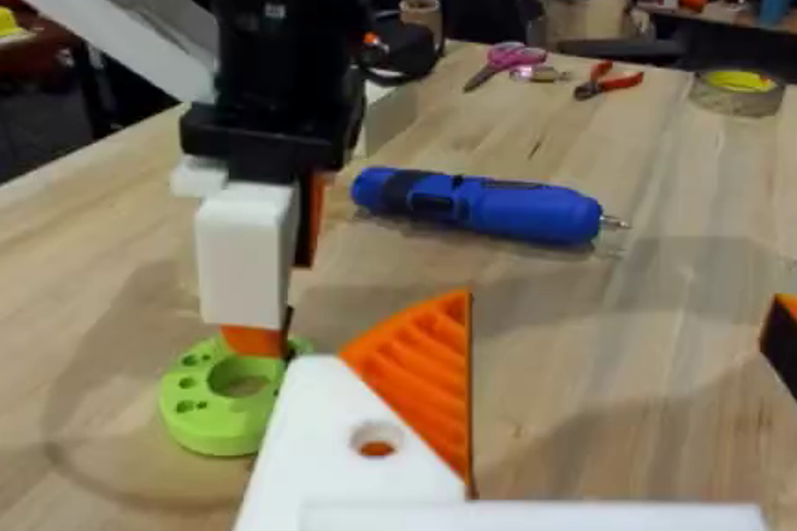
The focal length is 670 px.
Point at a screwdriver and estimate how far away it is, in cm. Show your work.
Location: (528, 211)
Opposite edges: (354, 182), (627, 228)
Span in the image = sqrt((627 - 354)**2 + (228 - 182)**2) = 277 px
True span ~ 23.1 cm
Distance from the camera = focal length * true span / span in the image = 670 * 23.1 / 277 = 55.9 cm
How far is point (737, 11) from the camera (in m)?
1.945
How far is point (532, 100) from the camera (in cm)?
81.8
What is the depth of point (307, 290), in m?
0.482
